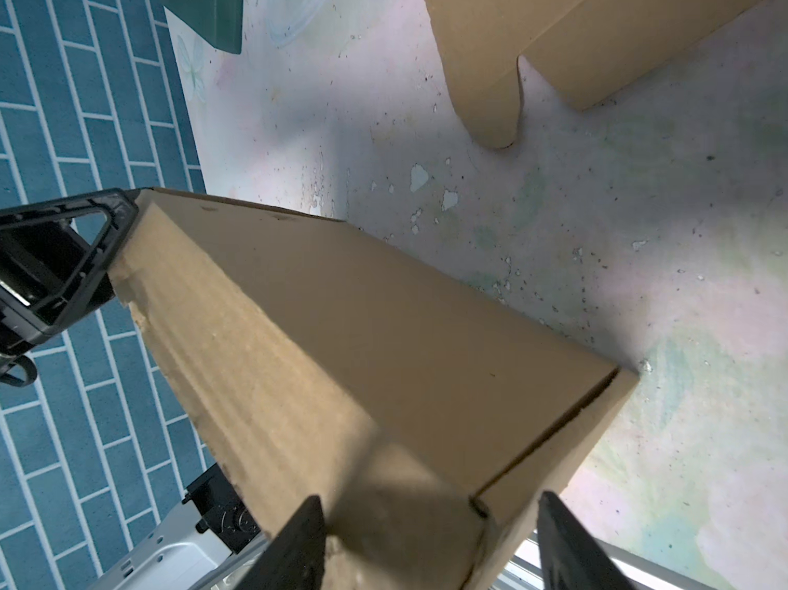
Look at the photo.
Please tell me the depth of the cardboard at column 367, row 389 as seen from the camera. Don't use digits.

four inches

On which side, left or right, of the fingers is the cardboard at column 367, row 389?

left

